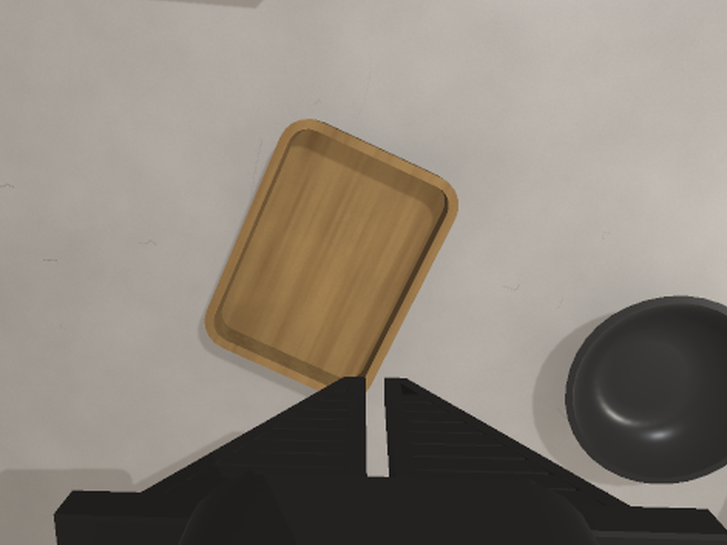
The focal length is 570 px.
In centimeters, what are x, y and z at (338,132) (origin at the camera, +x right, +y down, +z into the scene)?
(-1.0, -5.4, 21.9)

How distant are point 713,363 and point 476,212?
0.12 metres

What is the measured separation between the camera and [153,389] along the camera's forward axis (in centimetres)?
26.5

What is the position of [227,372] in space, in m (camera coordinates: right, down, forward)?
(-0.062, 0.046, 0.262)

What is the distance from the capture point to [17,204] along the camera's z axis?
245 millimetres

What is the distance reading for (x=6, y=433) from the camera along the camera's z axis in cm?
27.2

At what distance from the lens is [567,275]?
24.8cm

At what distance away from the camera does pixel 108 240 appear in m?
0.25

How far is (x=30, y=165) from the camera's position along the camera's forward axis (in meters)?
0.24

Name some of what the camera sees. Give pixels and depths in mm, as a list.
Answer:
- tray (329, 257): 245 mm
- bowl (670, 389): 255 mm

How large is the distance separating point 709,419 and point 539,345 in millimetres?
77

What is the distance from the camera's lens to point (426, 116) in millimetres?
232

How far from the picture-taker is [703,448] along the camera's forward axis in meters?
0.25

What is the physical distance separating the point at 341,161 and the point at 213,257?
70mm
